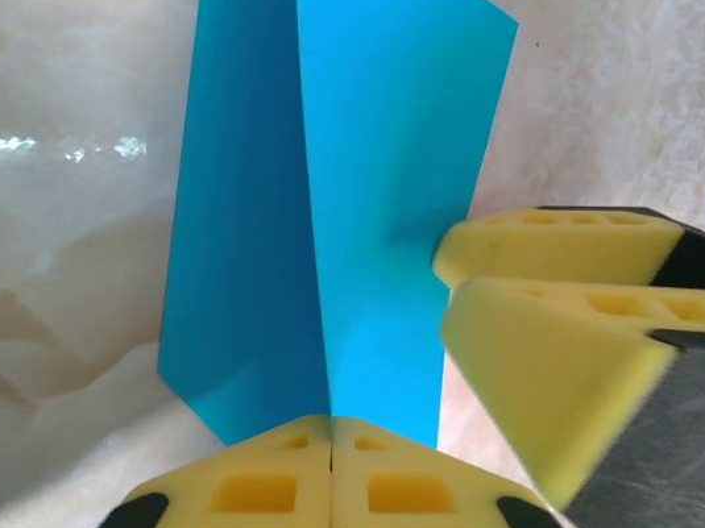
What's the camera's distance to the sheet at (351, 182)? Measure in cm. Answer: About 11.2 cm.
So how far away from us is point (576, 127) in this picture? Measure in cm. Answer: Roughly 20.3 cm.
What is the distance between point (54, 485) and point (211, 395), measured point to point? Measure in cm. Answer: approx 3.0 cm
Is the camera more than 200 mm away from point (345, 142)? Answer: nope
